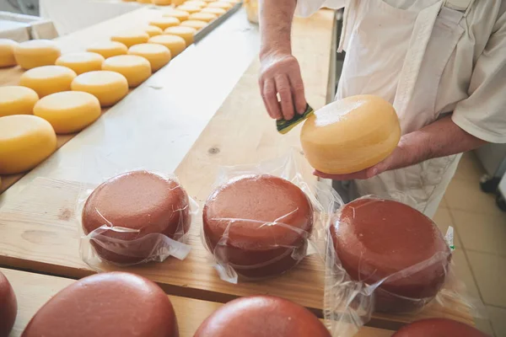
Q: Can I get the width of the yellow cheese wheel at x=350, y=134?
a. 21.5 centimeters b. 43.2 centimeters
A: a. 21.5 centimeters
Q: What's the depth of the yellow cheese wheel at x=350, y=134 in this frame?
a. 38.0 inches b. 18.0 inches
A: a. 38.0 inches
